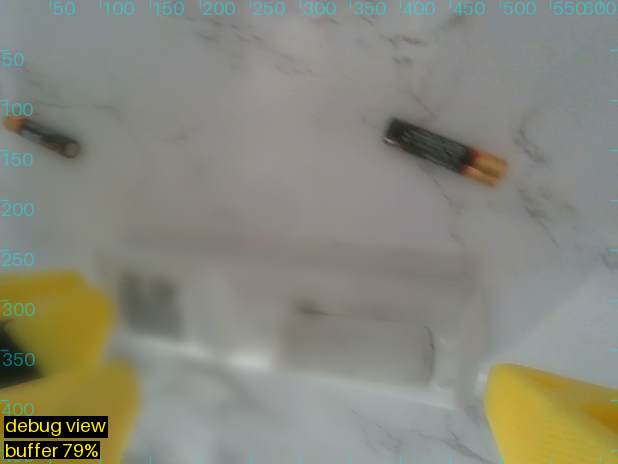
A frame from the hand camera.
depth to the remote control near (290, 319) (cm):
15.0
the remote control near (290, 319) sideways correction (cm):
0.9 to the left
